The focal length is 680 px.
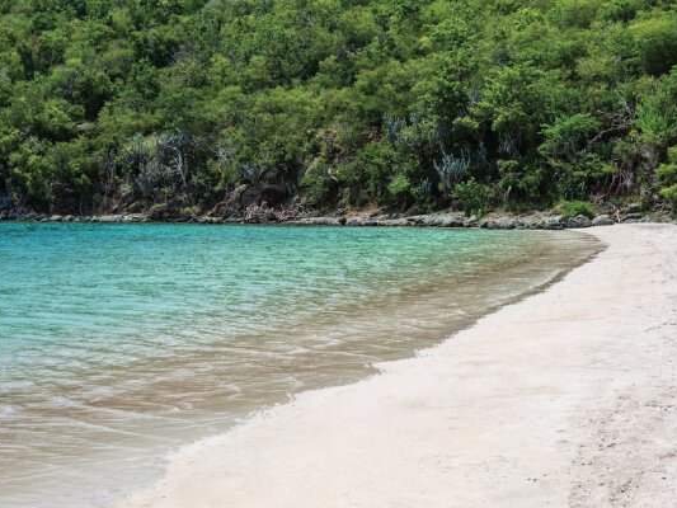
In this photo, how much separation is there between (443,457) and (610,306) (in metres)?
7.52

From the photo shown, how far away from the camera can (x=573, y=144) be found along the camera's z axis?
159ft

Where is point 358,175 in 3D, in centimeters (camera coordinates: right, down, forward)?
(174, -666, 5822)

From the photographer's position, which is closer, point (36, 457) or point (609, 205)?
point (36, 457)

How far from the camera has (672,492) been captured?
4.18 metres

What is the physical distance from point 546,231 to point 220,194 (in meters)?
37.0

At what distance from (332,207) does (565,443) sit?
55.6 m

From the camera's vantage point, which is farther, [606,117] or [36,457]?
[606,117]

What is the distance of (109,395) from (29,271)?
15.5 m

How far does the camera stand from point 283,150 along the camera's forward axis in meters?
63.9

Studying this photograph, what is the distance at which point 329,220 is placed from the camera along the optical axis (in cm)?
5566

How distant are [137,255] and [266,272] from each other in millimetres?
9219

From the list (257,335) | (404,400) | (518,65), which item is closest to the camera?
(404,400)

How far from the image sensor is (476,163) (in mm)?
53816

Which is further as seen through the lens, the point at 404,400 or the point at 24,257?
the point at 24,257

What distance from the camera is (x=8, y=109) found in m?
78.8

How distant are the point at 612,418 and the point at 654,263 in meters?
13.6

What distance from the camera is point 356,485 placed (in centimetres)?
471

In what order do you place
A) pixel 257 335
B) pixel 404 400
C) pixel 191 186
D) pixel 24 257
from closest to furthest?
pixel 404 400, pixel 257 335, pixel 24 257, pixel 191 186

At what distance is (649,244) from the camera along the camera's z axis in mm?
24315

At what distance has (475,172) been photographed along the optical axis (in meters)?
53.7

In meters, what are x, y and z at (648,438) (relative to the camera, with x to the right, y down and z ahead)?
(2.33, 1.39, 5.08)

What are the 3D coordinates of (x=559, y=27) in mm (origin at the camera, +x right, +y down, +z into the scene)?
(20930, -21473, 64144)
